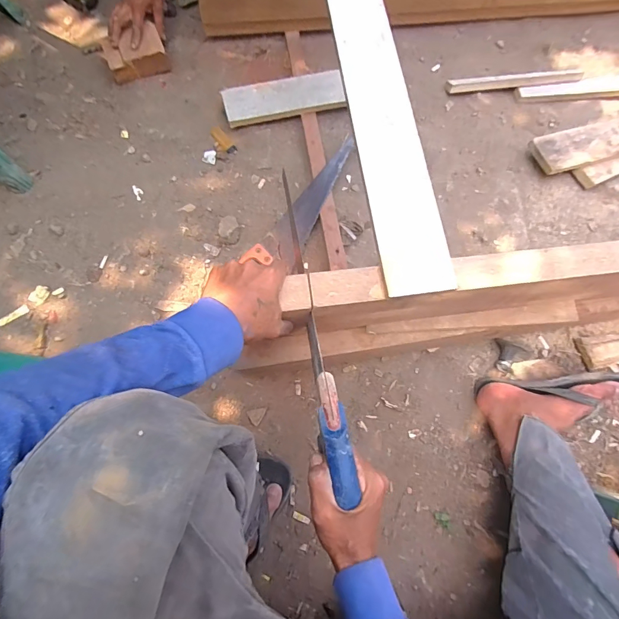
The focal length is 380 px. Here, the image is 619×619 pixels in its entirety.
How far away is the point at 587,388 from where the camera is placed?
66.2 centimetres

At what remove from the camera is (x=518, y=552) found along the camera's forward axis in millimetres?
523

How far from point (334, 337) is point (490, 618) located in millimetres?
524

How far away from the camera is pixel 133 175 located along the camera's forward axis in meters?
0.815

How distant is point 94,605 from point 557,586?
53.2 centimetres

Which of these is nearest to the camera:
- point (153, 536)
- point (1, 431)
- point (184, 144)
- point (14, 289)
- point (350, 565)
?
point (153, 536)

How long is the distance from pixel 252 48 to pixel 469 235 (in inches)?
26.70

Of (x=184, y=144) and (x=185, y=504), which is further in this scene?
(x=184, y=144)

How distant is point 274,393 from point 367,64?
0.565 meters

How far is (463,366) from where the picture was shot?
0.754 meters

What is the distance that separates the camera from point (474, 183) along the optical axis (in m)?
0.854

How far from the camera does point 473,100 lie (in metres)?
0.902

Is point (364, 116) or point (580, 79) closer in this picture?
point (364, 116)

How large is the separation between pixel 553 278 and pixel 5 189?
3.255 ft

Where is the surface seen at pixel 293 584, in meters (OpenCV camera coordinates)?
(-0.026, 0.457, 0.630)

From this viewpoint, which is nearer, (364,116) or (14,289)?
(364,116)

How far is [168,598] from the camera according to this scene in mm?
223

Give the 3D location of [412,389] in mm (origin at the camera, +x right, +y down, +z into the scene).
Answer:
(199, 155, 733)

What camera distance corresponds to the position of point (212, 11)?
0.802 m

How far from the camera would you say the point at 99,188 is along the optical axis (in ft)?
2.627

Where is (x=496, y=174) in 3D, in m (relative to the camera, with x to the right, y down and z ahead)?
(0.426, -0.307, 0.863)

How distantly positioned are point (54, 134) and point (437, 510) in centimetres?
108.4

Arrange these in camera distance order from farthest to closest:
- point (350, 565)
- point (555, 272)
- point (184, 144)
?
point (184, 144)
point (555, 272)
point (350, 565)
